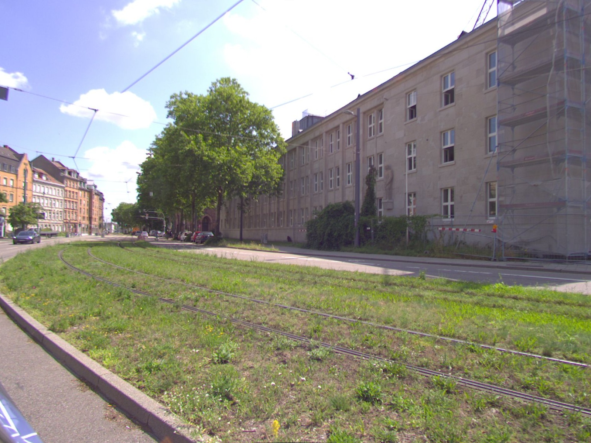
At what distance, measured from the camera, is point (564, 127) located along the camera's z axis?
1750 centimetres

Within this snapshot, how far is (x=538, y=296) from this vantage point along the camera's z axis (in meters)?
7.89

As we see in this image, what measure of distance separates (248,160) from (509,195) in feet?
75.9

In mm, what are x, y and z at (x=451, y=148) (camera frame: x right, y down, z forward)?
(10628, -4843, 25139)

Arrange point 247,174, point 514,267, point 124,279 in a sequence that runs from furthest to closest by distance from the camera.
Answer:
point 247,174, point 514,267, point 124,279

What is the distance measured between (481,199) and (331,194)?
17395mm

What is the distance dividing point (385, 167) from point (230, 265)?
17.1 metres

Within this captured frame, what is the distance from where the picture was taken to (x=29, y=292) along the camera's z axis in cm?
770

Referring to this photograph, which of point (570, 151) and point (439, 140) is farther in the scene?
point (439, 140)

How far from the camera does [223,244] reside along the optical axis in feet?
111

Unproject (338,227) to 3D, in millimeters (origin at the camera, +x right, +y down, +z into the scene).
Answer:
(2798, 419, 24129)

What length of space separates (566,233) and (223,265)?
13785 millimetres

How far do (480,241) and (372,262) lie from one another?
7.28 metres

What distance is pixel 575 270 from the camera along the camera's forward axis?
12973 millimetres

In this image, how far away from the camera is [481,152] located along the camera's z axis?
2058 centimetres

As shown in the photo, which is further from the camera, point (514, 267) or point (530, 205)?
point (530, 205)

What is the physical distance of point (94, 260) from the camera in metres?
16.8

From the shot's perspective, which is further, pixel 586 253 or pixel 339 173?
pixel 339 173

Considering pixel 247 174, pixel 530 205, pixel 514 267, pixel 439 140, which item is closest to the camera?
pixel 514 267

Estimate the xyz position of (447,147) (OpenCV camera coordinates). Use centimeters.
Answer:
(944, -451, 2305)

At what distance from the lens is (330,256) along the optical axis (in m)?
20.7

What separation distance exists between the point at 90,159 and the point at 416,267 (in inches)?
773

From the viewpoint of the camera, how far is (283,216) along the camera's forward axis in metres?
47.8
